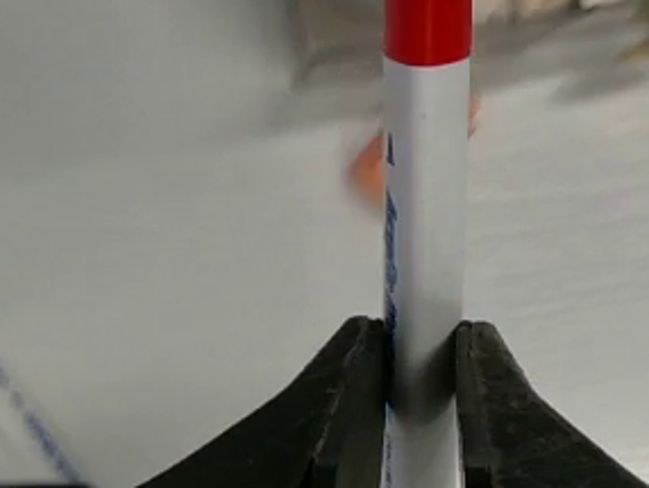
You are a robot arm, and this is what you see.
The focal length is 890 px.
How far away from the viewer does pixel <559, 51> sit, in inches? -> 11.6 in.
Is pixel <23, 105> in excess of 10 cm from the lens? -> Yes.
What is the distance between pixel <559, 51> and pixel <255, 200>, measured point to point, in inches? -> 4.5 in.
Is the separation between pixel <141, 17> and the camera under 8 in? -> No.
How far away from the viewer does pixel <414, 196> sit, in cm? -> 13.4 cm.
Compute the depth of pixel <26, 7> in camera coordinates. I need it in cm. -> 28.5 cm.
